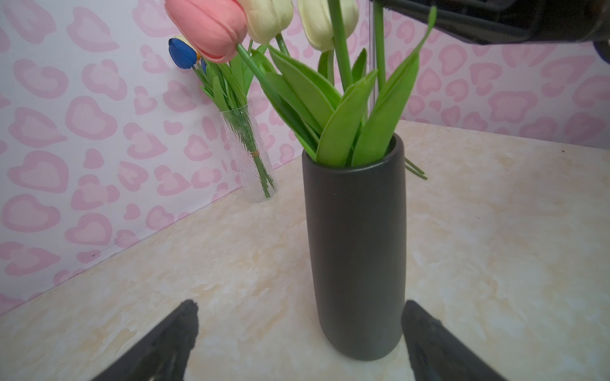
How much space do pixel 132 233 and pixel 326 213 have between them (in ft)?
1.779

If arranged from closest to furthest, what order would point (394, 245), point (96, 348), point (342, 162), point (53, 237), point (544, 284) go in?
point (342, 162)
point (394, 245)
point (544, 284)
point (96, 348)
point (53, 237)

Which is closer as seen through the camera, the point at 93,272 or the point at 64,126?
the point at 64,126

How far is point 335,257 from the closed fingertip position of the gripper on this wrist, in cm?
7.0

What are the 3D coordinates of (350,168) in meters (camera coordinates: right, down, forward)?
(0.031, -0.012, 0.125)

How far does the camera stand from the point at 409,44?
0.655 meters

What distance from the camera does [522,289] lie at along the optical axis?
0.250 meters

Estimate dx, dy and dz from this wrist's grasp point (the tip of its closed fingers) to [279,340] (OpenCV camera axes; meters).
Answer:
(-0.021, 0.120, 0.165)

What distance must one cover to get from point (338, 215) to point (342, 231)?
12 millimetres

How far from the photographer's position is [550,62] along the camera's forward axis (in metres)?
0.457

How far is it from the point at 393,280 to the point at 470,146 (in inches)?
19.84

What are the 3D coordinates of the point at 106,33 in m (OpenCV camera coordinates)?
(-0.338, -0.260, 0.377)

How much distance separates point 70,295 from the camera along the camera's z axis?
39.3cm

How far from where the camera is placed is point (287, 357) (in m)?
0.244

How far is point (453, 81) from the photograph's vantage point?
60.6 cm

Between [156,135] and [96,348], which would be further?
[156,135]

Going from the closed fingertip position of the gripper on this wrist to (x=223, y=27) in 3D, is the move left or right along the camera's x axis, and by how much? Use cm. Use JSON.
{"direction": "left", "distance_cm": 3.9}

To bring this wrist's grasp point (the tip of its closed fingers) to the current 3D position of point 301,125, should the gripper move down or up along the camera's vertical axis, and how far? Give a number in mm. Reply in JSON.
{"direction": "up", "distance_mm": 90}

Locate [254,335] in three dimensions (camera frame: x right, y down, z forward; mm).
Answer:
(-53, 173, 271)

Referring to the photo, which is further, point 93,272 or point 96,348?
point 93,272

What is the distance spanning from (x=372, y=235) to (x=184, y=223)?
1.560 ft

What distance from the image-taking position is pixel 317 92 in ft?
0.382

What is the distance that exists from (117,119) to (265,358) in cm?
47.8

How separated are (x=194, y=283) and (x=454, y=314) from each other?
368 millimetres

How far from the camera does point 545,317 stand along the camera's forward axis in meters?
0.224

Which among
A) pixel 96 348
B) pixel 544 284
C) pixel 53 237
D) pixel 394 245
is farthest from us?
pixel 53 237

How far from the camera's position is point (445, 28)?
0.114 meters
